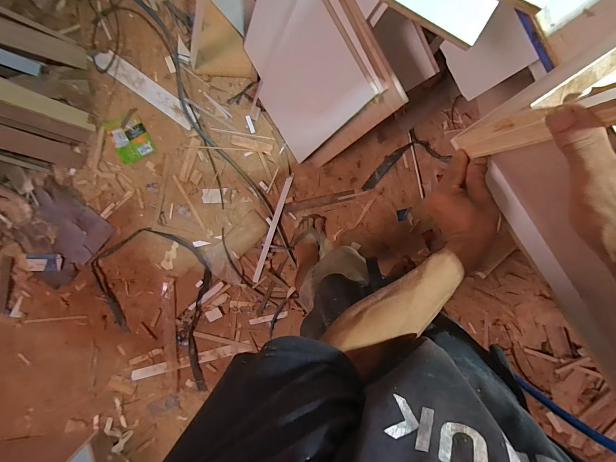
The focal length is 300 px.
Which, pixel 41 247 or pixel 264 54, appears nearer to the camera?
pixel 264 54

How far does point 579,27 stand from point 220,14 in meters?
1.14

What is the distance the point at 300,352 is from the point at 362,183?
99.1cm

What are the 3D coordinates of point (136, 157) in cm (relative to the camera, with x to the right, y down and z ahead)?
(-71.8, -30.8, 126.7)

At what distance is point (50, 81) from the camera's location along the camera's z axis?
115.8cm

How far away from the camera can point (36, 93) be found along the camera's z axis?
1.11m

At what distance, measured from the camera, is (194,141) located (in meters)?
1.24

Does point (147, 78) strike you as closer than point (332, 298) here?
No

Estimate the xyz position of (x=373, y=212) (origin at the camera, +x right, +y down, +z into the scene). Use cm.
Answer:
(26.5, -7.6, 123.4)

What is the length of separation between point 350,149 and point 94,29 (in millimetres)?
1126

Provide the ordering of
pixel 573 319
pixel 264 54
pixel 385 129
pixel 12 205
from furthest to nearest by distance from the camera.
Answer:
pixel 12 205, pixel 385 129, pixel 264 54, pixel 573 319

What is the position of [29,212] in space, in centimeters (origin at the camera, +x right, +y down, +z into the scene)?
(-121.8, -7.9, 132.3)

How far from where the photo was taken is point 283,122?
1.18 meters

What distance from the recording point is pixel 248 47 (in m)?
1.12

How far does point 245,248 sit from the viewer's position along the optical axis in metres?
1.29

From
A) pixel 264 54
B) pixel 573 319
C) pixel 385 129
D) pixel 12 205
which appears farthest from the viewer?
pixel 12 205

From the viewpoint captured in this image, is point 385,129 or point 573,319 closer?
point 573,319

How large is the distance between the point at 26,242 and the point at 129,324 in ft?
1.87

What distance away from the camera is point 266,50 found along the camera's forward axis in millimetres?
1031

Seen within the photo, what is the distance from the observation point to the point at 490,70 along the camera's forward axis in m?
0.63

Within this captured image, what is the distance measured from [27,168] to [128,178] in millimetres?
409

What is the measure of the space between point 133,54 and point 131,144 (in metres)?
0.35

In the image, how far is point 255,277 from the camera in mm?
1296
